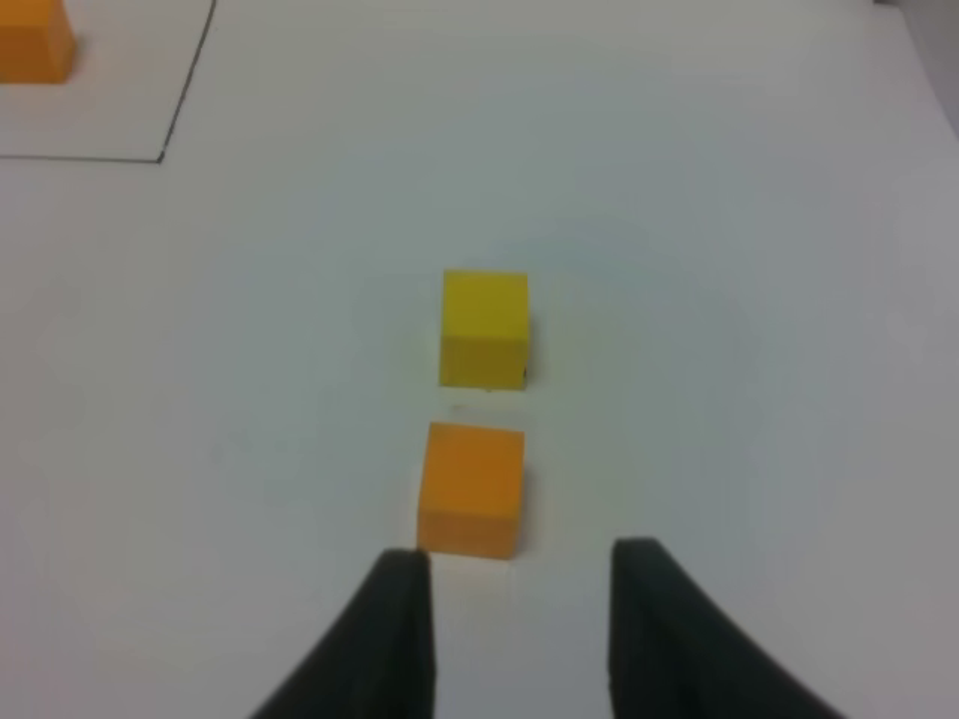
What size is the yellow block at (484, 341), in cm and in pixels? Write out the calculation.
Actual size ≈ 5.6 cm
Edge pixels: (483, 388), (488, 271)
Size in pixels = √((488 - 483)² + (388 - 271)²) = 117 px
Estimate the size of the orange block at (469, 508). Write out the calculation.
Actual size ≈ 5.3 cm
Edge pixels: (465, 554), (478, 427)
Size in pixels = √((478 - 465)² + (554 - 427)²) = 128 px
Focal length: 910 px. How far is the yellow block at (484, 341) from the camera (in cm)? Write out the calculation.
Depth = focal length × actual size / size in pixels = 910 × 5.6 / 117 = 43.6 cm
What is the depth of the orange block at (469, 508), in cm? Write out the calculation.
Depth = focal length × actual size / size in pixels = 910 × 5.3 / 128 = 37.7 cm
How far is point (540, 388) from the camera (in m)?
0.447
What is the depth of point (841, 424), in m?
0.444
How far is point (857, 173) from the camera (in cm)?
56.3
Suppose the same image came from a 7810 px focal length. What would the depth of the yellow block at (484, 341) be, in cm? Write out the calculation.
Depth = focal length × actual size / size in pixels = 7810 × 5.6 / 117 = 373.8 cm
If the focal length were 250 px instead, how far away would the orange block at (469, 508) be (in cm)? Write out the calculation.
Depth = focal length × actual size / size in pixels = 250 × 5.3 / 128 = 10.4 cm
